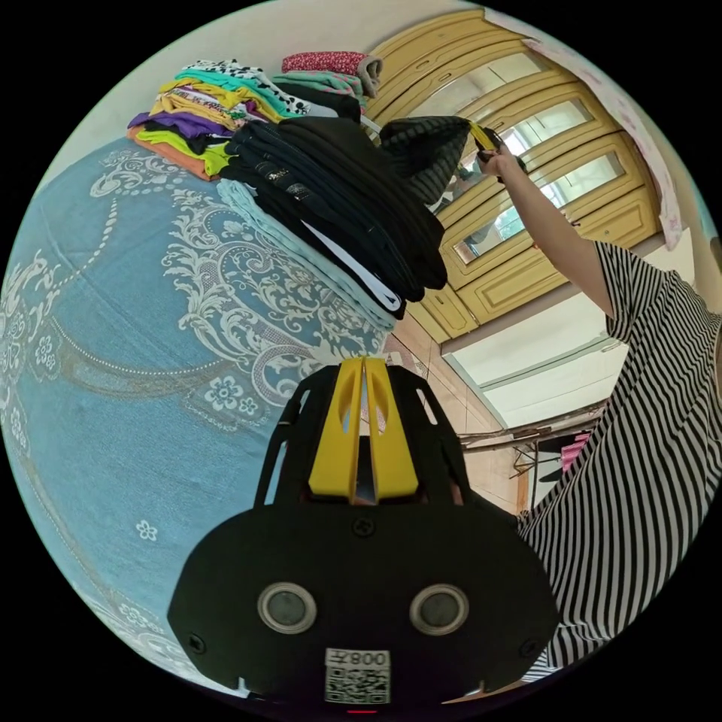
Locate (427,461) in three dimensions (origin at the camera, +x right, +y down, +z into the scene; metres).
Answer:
(0.023, 0.033, 0.069)

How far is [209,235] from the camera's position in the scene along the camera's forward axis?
0.324 m

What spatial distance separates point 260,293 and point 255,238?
16.8cm

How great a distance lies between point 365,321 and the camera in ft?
1.684

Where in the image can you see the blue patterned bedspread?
(135, 301)

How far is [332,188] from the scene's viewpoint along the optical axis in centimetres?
32.6

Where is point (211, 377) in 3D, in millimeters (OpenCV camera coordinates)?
(-228, 14, 271)

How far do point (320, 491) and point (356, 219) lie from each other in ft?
1.471

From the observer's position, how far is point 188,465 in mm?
207

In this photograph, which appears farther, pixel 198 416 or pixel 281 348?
pixel 281 348

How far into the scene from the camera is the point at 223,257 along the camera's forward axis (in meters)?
0.337

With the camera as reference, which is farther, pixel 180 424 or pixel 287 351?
pixel 287 351

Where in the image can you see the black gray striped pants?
(425,154)

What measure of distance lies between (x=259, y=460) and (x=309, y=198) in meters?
0.464

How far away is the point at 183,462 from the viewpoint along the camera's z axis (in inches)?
8.06

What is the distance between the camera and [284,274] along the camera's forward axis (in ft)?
1.368

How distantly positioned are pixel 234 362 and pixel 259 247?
0.930ft

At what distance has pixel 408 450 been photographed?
2.85 inches
